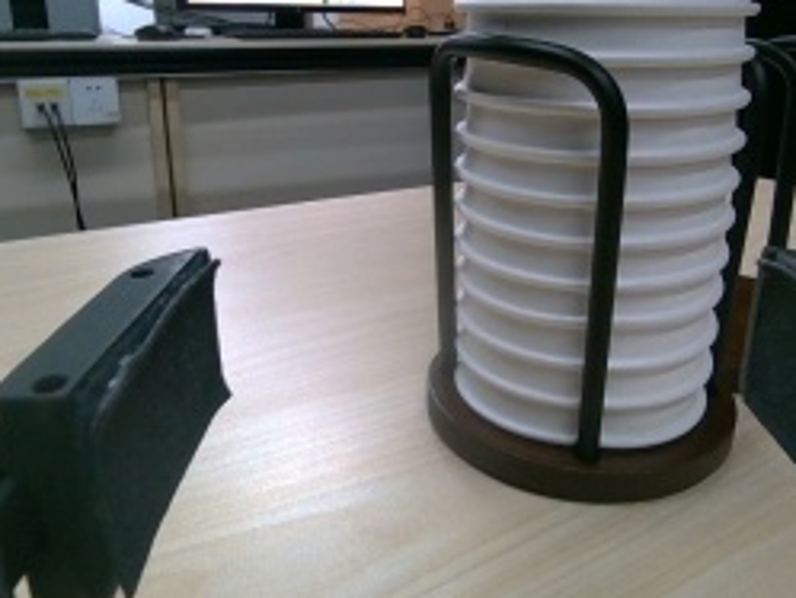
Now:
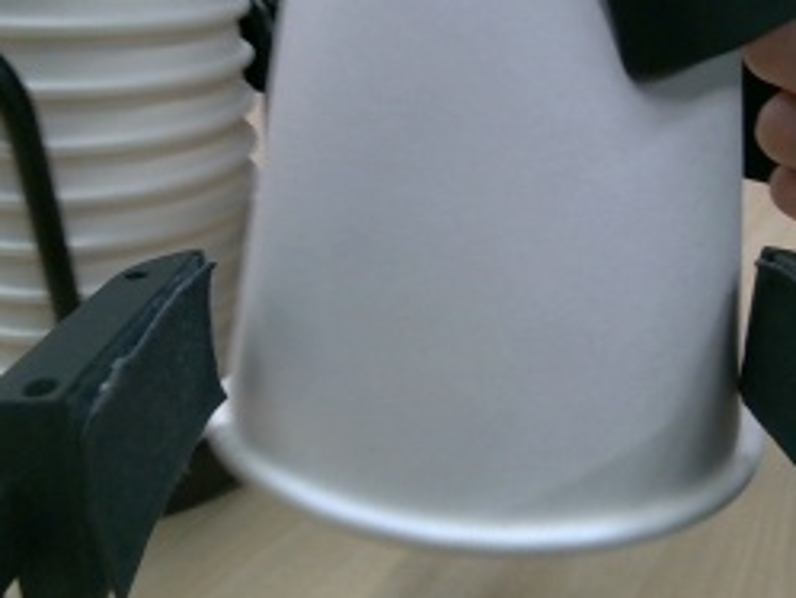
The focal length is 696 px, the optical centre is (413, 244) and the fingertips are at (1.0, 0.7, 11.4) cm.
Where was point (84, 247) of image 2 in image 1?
[629, 245]
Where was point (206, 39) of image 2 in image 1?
[731, 75]
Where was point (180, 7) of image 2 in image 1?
[722, 46]
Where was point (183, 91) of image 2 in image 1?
[709, 118]
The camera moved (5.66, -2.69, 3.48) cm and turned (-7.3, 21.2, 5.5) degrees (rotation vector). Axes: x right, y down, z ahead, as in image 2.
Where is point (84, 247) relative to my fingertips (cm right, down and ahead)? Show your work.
Match in image 1: (629, 245)
Lens distortion: small
With the camera's turn undone = (629, 245) rotated by (7.3, -21.2, -5.5) degrees = (361, 149)
Parallax in x = 361 - 84 = 277 px
Pixels from centre = 361 - 413 = -52 px
Depth = (focal length * move right - pixels from centre * move ahead) / parallax = (696 * 5.66 - (-52) * 3.48) / 277 = (3939.36 - (-180.96)) / 277 = 4120.32 / 277 = 14.9 cm
Right of the camera = (x - centre x) * depth / focal length = (84 - 413) * 14.9 / 696 = -7.0 cm
Down from the camera = (y - centre y) * depth / focal length = (247 - 244) * 14.9 / 696 = 0.1 cm
Offset = (right, down, depth) - fingertips = (-7.0, 0.1, 14.9) - (1.0, 0.7, 11.4) = (-8.0, -0.6, 3.5) cm
Is that point where the fingertips would close? no
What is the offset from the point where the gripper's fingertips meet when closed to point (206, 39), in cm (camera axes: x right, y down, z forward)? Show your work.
Match in image 1: (731, 75)
Lens distortion: small
With the camera's turn undone = (731, 75) rotated by (7.3, -21.2, -5.5) degrees = (440, -20)
Parallax in x = 440 - 206 = 234 px
Pixels from centre = 440 - 413 = 27 px
Depth = (focal length * move right - pixels from centre * move ahead) / parallax = (696 * 5.66 - 27 * 3.48) / 234 = (3939.36 - 93.96) / 234 = 3845.4 / 234 = 16.4 cm
Right of the camera = (x - centre x) * depth / focal length = (206 - 413) * 16.4 / 696 = -4.9 cm
Down from the camera = (y - centre y) * depth / focal length = (39 - 244) * 16.4 / 696 = -4.8 cm
Offset = (right, down, depth) - fingertips = (-4.9, -4.8, 16.4) - (1.0, 0.7, 11.4) = (-5.9, -5.5, 5.0) cm
Is that point where the fingertips would close? no
